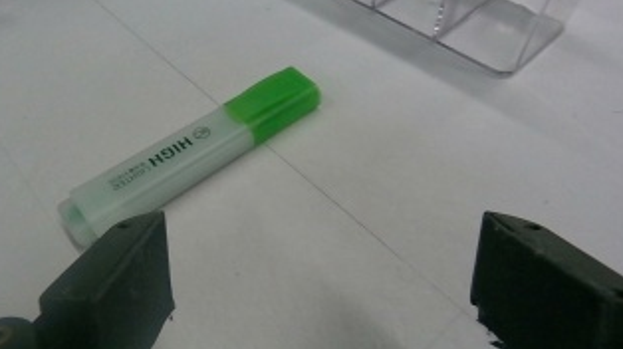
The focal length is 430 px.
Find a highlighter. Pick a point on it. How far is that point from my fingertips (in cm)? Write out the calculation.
Where the fingertips would meet: pixel (317, 238), depth ≈ 11.2 cm
Highlighter: pixel (191, 151), depth ≈ 17.7 cm
Ahead = object depth − fingertip depth = 17.7 − 11.2 = 6.5 cm
Right of the fingertips ≈ -4.6 cm
Down from the fingertips ≈ -3.2 cm
Straight-line distance = √(ahead² + right² + down²) = √(6.5² + (-4.6)² + (-3.2)²) = 8.6 cm
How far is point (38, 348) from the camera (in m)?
0.061
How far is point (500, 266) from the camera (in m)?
0.088
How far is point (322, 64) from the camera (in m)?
0.222
